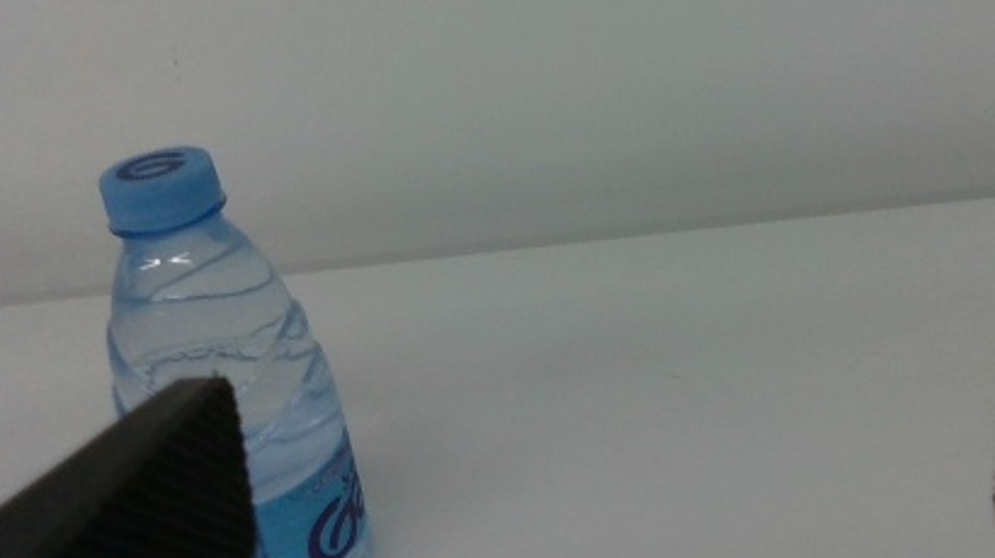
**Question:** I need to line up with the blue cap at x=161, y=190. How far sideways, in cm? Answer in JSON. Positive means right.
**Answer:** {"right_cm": -13.1}

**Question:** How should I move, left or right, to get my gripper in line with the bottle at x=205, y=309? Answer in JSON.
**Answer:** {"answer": "left"}

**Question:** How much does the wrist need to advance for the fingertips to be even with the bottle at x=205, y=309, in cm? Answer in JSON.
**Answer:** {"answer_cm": 19.0}

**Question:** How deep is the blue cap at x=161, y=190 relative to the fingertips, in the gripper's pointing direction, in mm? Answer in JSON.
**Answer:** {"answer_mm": 202}

